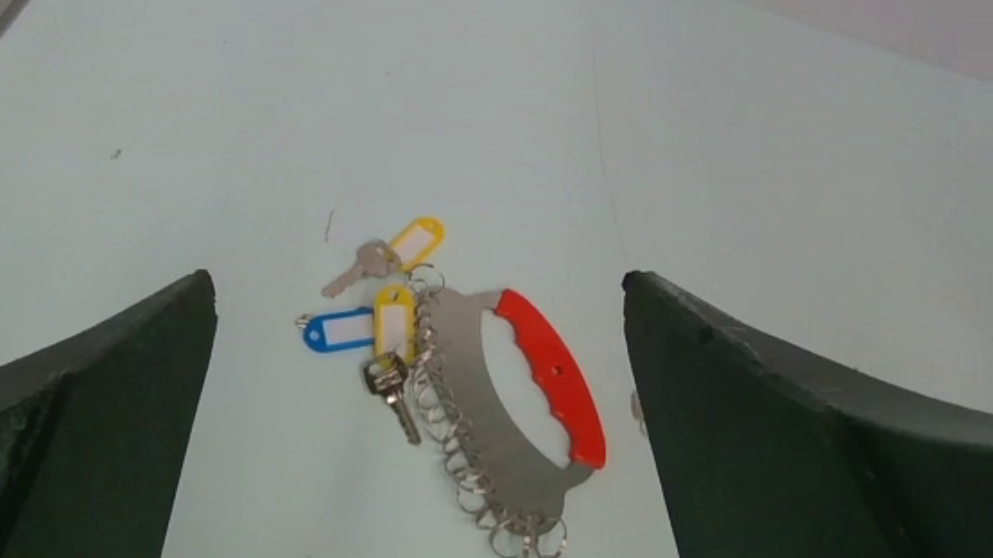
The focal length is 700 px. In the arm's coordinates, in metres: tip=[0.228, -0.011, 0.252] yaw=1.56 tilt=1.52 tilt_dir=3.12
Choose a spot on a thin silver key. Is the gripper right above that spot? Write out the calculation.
Thin silver key: at (377, 259)
Spot straight below the gripper: (309, 534)
Offset right in the picture ≈ 0.026 m
Offset up in the picture ≈ 0.161 m
Picture right, in the arm's axes = (cos(yaw), sin(yaw)) = (cos(1.56), sin(1.56)) = (0.011, 1.000)
Picture up, in the arm's axes = (-sin(yaw), cos(yaw)) = (-1.000, 0.011)
Move = offset right × picture right + offset up × picture up = 0.026 × (0.011, 1.000) + 0.161 × (-1.000, 0.011) = (-0.161, 0.028) m
Target = tip + move = (0.228, -0.011) + (-0.161, 0.028) = (0.067, 0.017) m
Distance to move = √((-0.161)² + 0.028²) = 0.163 m
Lined up (within 0.02 m)? 0.163 ≥ 0.02, so no
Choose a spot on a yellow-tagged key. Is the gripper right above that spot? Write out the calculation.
Yellow-tagged key: at (393, 331)
Spot straight below the gripper: (309, 534)
Offset right in the picture ≈ 0.038 m
Offset up in the picture ≈ 0.111 m
Picture right, in the arm's axes = (cos(yaw), sin(yaw)) = (cos(1.56), sin(1.56)) = (0.011, 1.000)
Picture up, in the arm's axes = (-sin(yaw), cos(yaw)) = (-1.000, 0.011)
Move = offset right × picture right + offset up × picture up = 0.038 × (0.011, 1.000) + 0.111 × (-1.000, 0.011) = (-0.111, 0.039) m
Target = tip + move = (0.228, -0.011) + (-0.111, 0.039) = (0.117, 0.028) m
Distance to move = √((-0.111)² + 0.039²) = 0.118 m
Lined up (within 0.02 m)? 0.118 ≥ 0.02, so no
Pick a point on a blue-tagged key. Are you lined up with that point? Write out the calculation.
Blue-tagged key: at (334, 331)
Spot straight below the gripper: (309, 534)
Offset right in the picture ≈ 0.004 m
Offset up in the picture ≈ 0.110 m
Picture right, in the arm's axes = (cos(yaw), sin(yaw)) = (cos(1.56), sin(1.56)) = (0.011, 1.000)
Picture up, in the arm's axes = (-sin(yaw), cos(yaw)) = (-1.000, 0.011)
Move = offset right × picture right + offset up × picture up = 0.004 × (0.011, 1.000) + 0.110 × (-1.000, 0.011) = (-0.110, 0.005) m
Target = tip + move = (0.228, -0.011) + (-0.110, 0.005) = (0.118, -0.006) m
Distance to move = √((-0.110)² + 0.005²) = 0.110 m
Lined up (within 0.02 m)? 0.110 ≥ 0.02, so no
